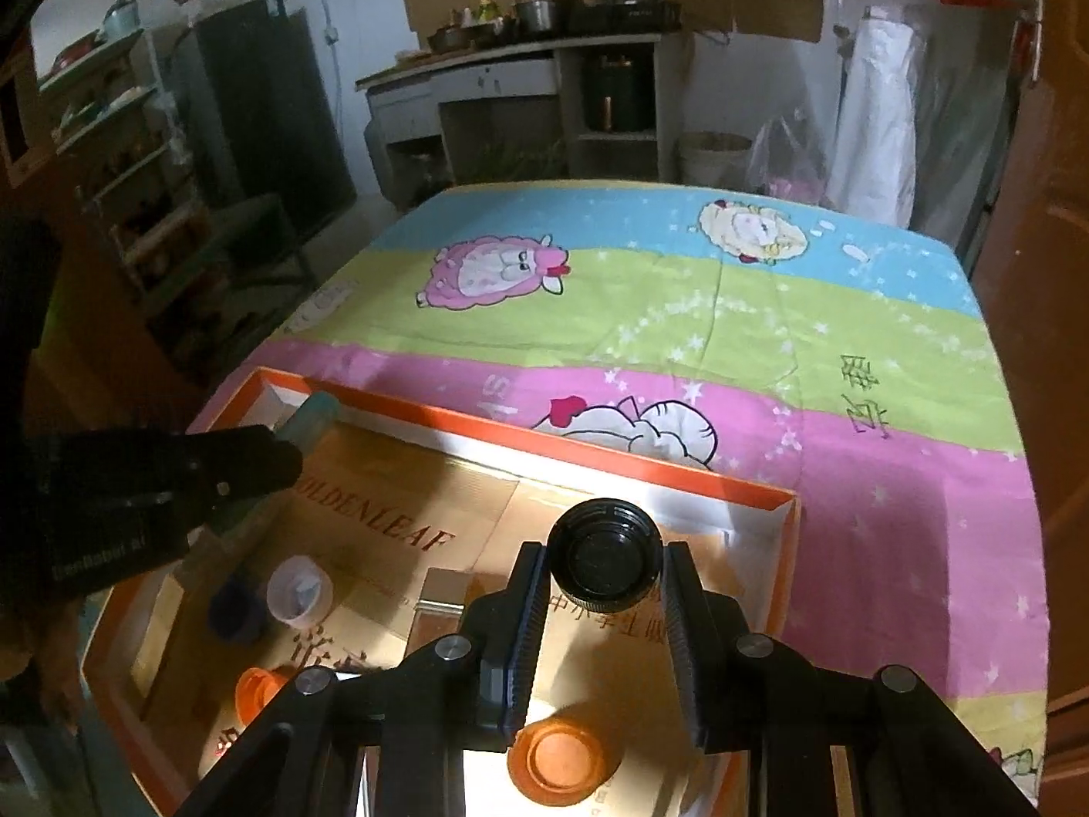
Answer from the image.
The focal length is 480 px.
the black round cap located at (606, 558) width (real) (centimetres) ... 2.9
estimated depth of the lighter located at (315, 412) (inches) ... 6.8
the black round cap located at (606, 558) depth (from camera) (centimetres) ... 12.0
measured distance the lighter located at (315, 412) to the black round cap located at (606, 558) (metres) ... 0.141
